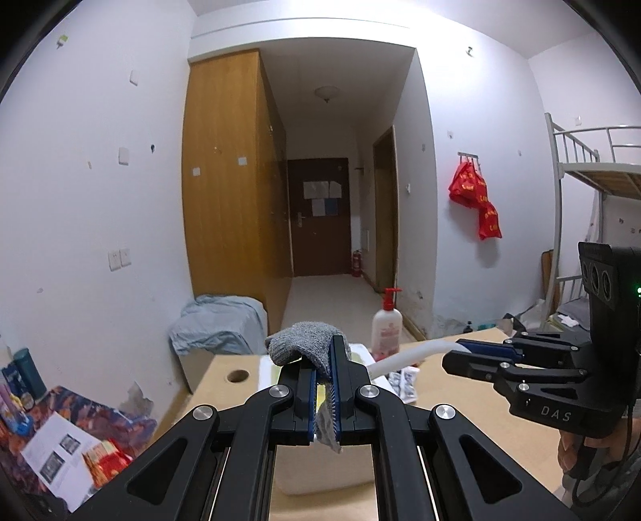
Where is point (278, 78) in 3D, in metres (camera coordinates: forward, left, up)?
(1.859, 0.444, 2.035)

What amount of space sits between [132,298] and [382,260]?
2.854 m

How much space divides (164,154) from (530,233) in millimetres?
3018

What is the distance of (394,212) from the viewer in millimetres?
2576

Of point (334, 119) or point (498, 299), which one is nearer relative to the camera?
point (498, 299)

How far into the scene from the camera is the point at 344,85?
2.084 meters

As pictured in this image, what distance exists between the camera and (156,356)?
115.0 cm

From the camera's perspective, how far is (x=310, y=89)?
2188 millimetres

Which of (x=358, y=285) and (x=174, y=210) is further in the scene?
(x=358, y=285)

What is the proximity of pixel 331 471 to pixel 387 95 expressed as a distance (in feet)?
9.869

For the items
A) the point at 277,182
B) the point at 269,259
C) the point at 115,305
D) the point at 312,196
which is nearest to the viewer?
the point at 115,305

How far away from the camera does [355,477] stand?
10.57 inches

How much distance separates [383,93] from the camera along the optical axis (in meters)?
2.177

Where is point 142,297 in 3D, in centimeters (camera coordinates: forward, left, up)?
(108.8, 98.6, -10.1)

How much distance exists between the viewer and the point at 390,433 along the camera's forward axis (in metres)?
0.059

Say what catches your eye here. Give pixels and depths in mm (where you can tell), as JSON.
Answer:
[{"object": "grey knitted sock", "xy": [305, 351], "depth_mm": 95}, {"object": "bunk bed", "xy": [593, 180]}]

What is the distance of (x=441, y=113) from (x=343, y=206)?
9.109 ft

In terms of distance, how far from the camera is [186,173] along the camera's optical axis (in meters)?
1.508
